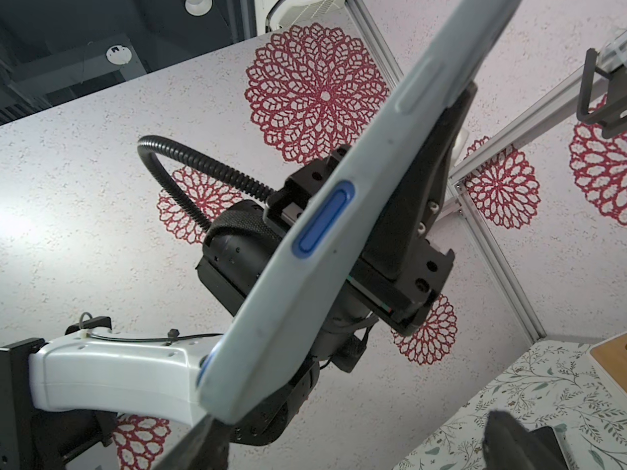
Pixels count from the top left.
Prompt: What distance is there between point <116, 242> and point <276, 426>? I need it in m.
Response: 0.615 m

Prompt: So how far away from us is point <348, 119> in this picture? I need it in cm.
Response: 83.9 cm

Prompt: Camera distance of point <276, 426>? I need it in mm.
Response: 252 mm

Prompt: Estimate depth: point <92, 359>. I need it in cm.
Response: 31.0 cm

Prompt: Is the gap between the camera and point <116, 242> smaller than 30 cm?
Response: no

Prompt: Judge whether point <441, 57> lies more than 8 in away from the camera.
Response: no

